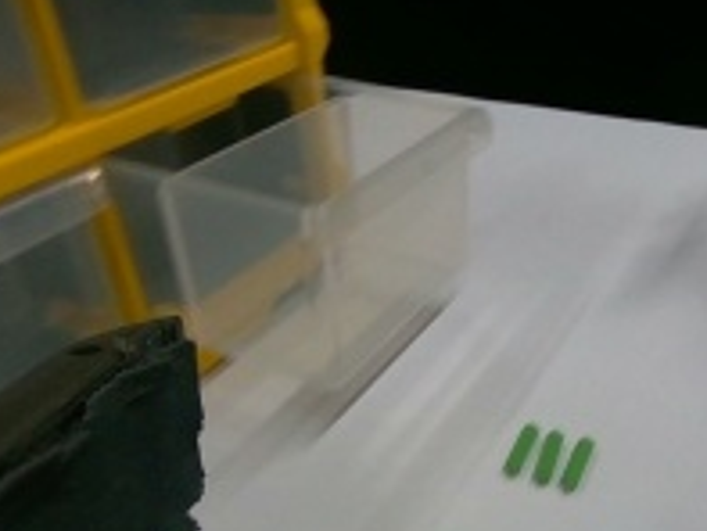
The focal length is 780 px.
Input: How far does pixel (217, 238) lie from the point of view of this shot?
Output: 30.0 centimetres.
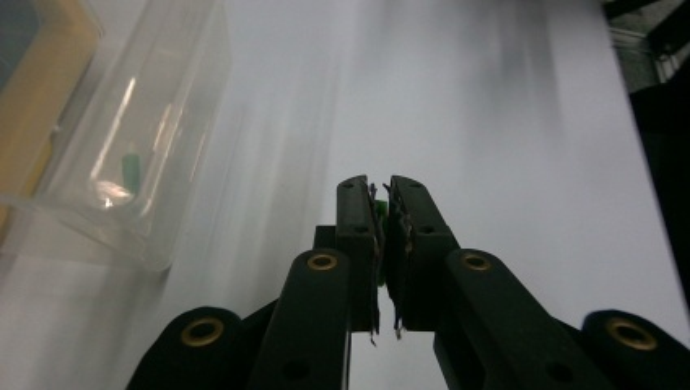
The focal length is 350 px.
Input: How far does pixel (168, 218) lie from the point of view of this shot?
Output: 15.5 centimetres.
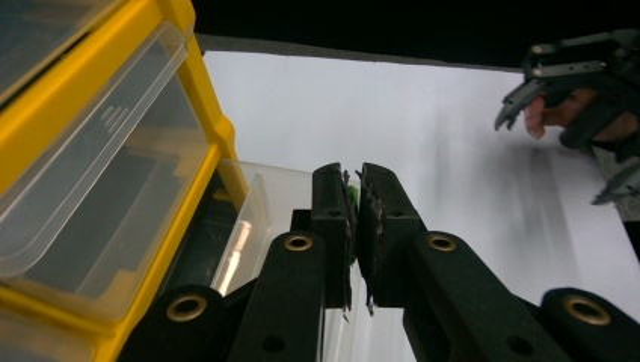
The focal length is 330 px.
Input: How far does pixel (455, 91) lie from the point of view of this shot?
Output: 42.2 centimetres.
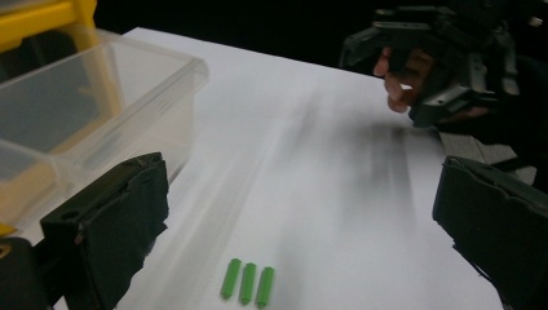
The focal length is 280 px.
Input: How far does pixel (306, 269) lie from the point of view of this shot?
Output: 19.7 centimetres.
